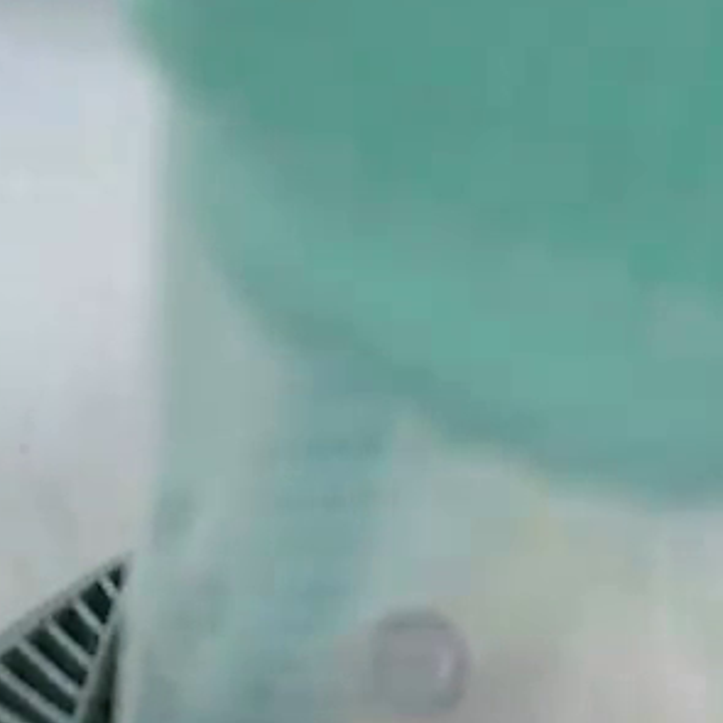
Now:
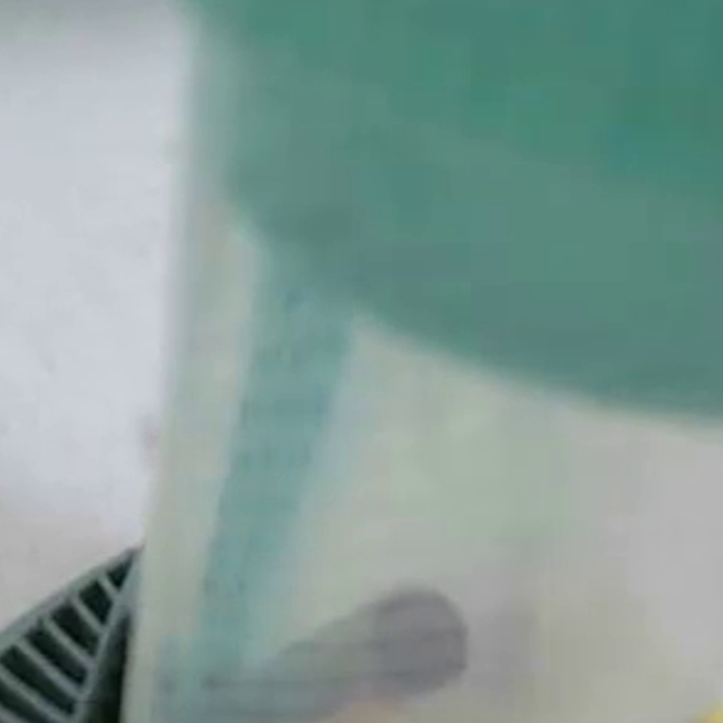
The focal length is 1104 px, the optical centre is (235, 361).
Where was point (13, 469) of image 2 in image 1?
[109, 447]
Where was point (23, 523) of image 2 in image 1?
[114, 502]
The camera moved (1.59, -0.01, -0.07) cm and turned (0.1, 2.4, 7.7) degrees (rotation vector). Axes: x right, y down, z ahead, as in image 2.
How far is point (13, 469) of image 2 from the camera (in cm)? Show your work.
Match in image 1: (109, 447)
Lens distortion: small
Corrected for the turn = (109, 447) rotated by (-0.1, -2.4, -7.7) degrees = (75, 469)
Shift in x = 75 - 13 = 62 px
Pixels from centre = 75 - 235 = -160 px
Depth = (focal length * move right - pixels from centre * move ahead) / shift = (1104 * 1.59 - (-160) * (-0.07)) / 62 = (1755.36 - 11.2) / 62 = 1744.16 / 62 = 28.1 cm
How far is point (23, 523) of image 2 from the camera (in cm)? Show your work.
Match in image 1: (114, 502)
Lens distortion: small
Corrected for the turn = (114, 502) rotated by (-0.1, -2.4, -7.7) degrees = (87, 523)
Shift in x = 87 - 23 = 64 px
Pixels from centre = 87 - 235 = -148 px
Depth = (focal length * move right - pixels from centre * move ahead) / shift = (1104 * 1.59 - (-148) * (-0.07)) / 64 = (1755.36 - 10.36) / 64 = 1745 / 64 = 27.3 cm
